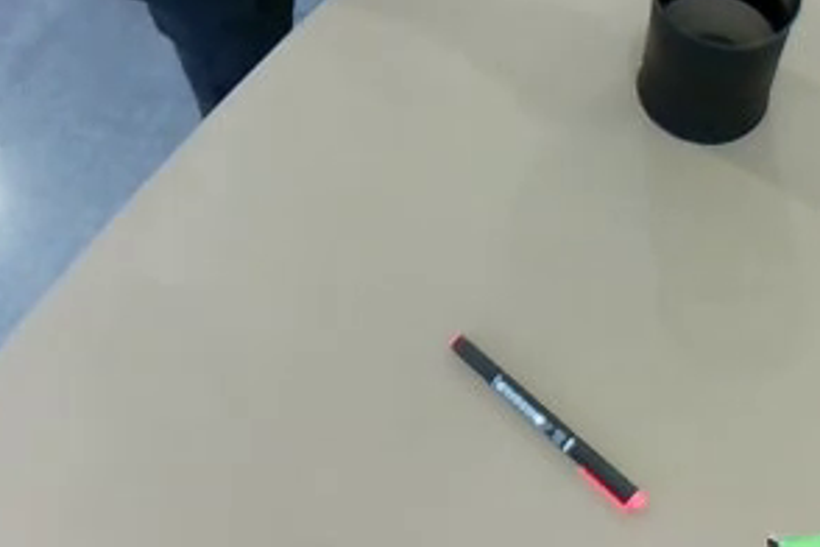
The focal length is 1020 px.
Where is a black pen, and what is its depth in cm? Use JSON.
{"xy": [587, 459], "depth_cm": 52.1}
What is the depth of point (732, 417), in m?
0.533
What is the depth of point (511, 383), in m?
0.539
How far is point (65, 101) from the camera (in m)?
1.782
